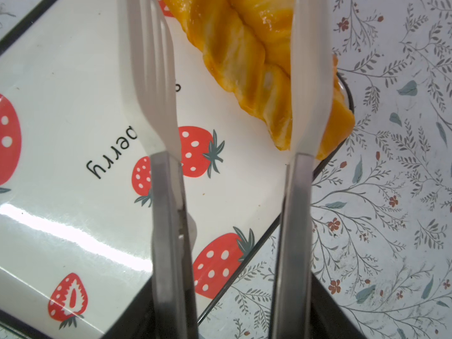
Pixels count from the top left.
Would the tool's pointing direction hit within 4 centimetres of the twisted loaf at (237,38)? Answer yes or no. no
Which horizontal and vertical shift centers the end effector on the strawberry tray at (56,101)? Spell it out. left: fifteen centimetres, up: four centimetres
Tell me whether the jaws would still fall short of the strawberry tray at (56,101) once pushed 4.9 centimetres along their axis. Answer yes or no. yes
